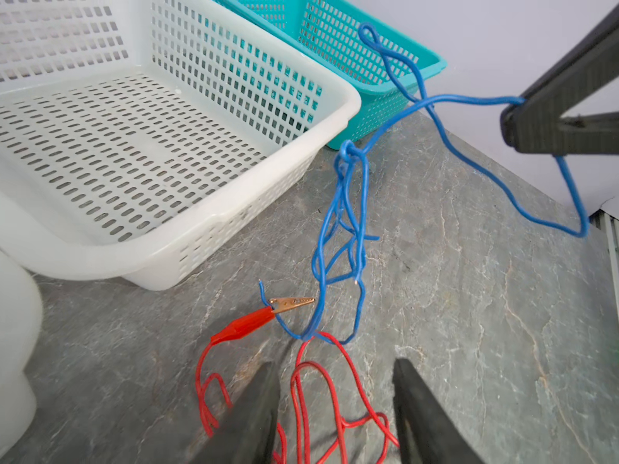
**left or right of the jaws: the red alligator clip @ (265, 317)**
Confirmed: left.

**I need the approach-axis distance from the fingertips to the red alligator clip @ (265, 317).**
0.088 m.

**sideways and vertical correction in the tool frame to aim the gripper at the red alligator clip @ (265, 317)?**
Move 0.049 m to the left and 0.058 m down.

